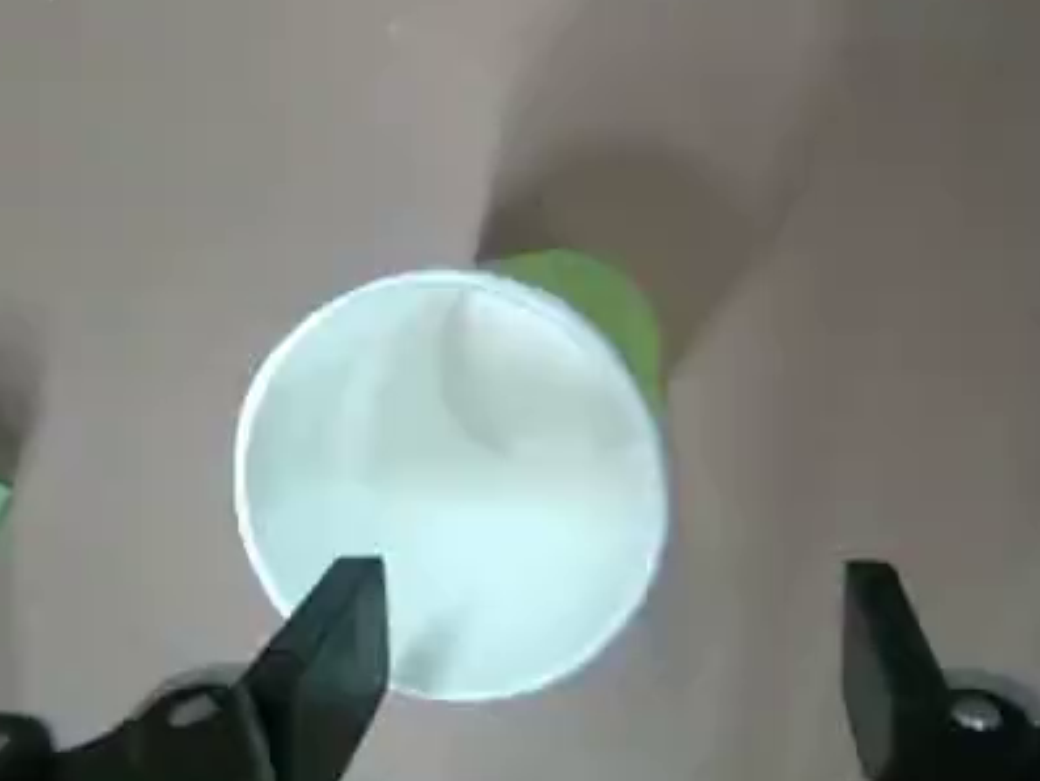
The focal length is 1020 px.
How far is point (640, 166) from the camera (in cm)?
24.6
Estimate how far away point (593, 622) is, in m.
0.164
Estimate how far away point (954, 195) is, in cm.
24.0
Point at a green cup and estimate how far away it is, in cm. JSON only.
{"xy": [457, 486], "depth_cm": 23.0}
